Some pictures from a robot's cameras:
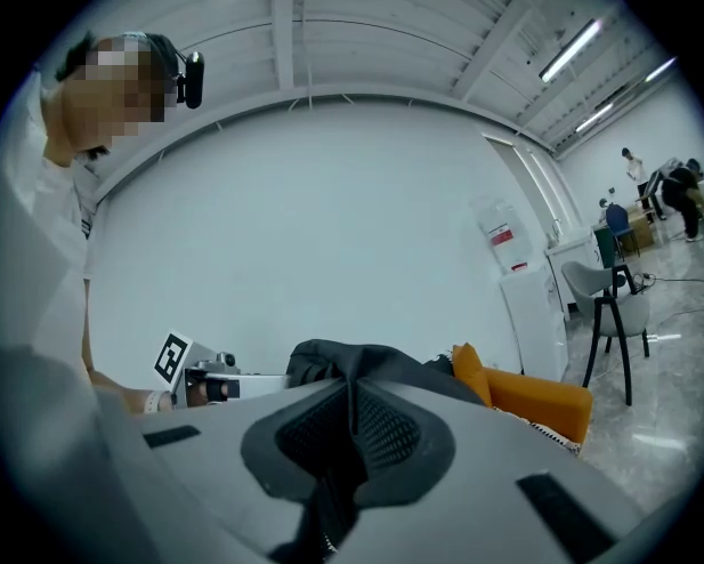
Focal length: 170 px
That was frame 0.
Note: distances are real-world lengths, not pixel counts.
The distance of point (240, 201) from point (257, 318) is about 26.6 inches.
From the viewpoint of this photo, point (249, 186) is 34.5 inches away.
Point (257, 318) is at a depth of 28.8 inches.
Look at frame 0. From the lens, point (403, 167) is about 41.2 inches away.
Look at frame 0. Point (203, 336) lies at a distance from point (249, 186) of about 34.2 inches.
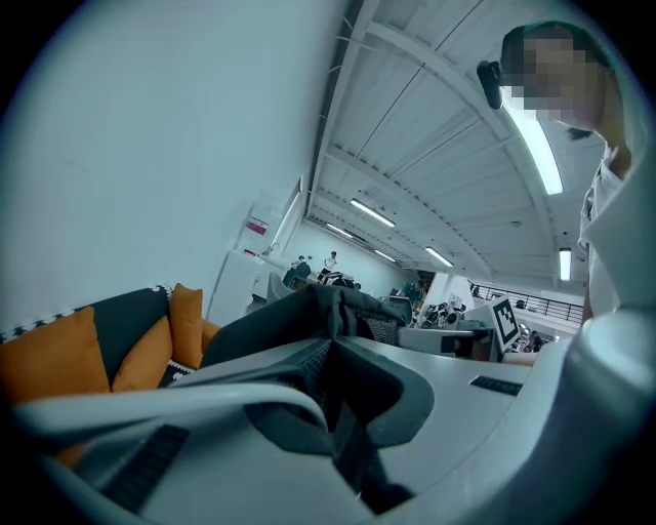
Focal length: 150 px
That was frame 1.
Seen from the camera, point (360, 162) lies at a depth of 91.3 inches.
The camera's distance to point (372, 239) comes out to 191.3 inches.
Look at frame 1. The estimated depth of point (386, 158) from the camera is 79.3 inches.
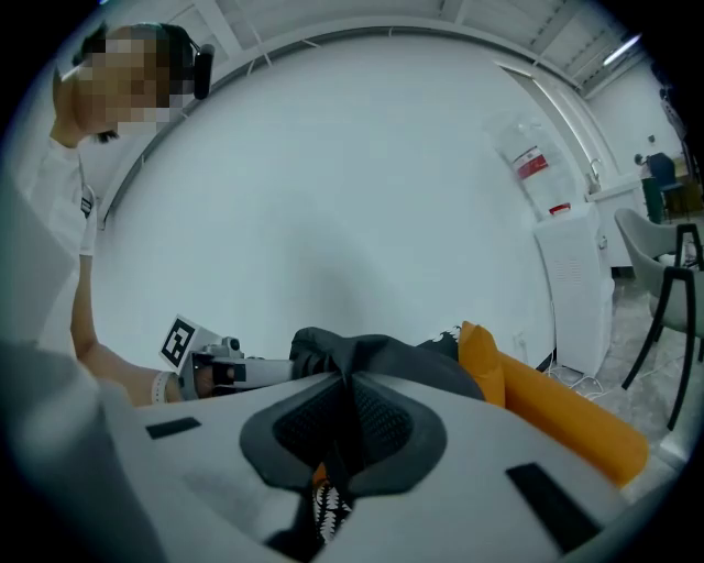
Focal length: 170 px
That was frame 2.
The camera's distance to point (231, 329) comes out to 25.2 inches.
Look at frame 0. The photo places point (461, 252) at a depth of 37.5 inches.
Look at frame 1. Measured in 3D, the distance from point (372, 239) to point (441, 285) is 107.0 inches.
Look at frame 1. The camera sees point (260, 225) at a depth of 46.4 inches.
